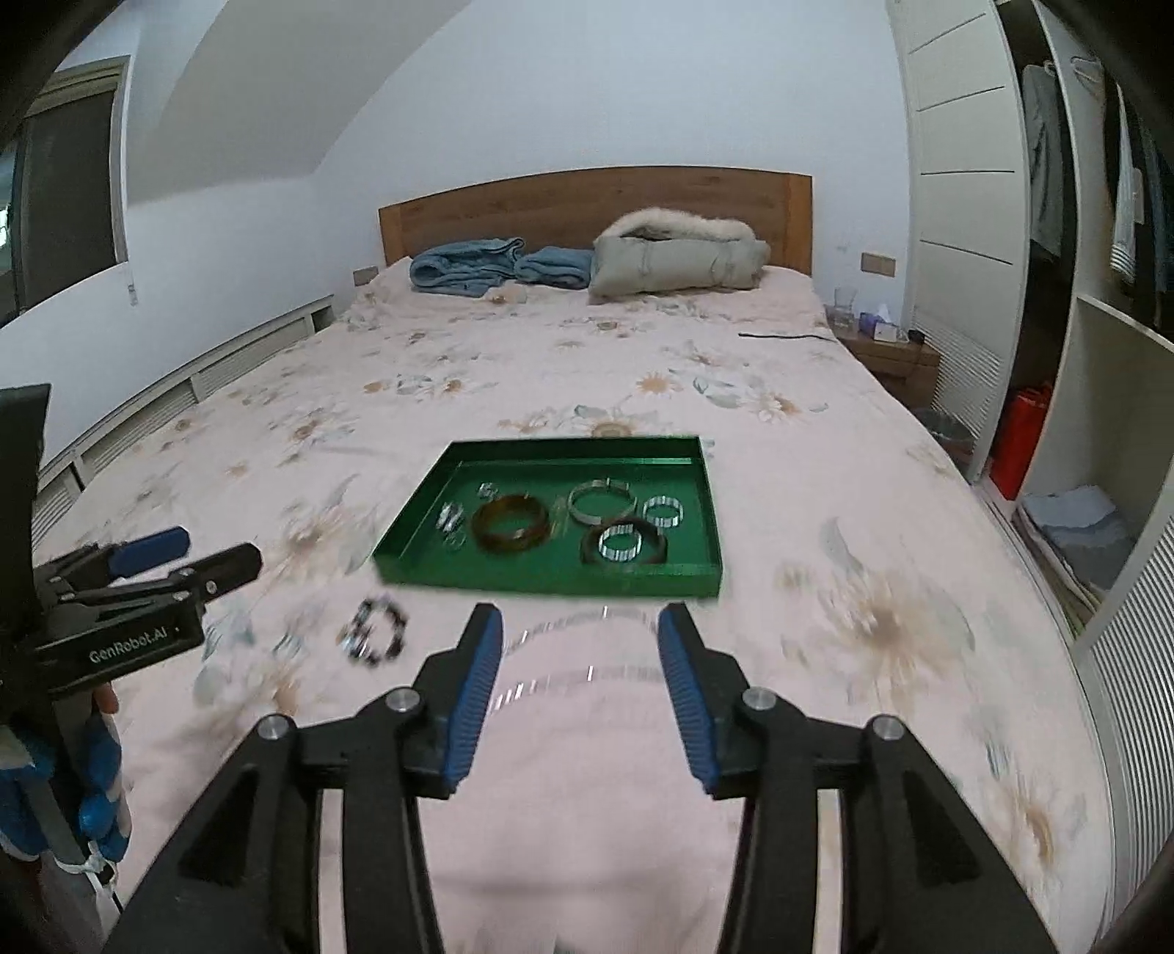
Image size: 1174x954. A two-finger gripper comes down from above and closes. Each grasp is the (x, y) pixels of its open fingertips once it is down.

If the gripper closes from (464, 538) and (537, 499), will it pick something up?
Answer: Yes

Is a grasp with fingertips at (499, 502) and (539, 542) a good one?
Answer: Yes

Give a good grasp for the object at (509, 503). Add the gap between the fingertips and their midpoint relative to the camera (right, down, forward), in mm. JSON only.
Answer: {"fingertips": [[466, 535], [555, 514]], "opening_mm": 90, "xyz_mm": [-69, 30, 436]}

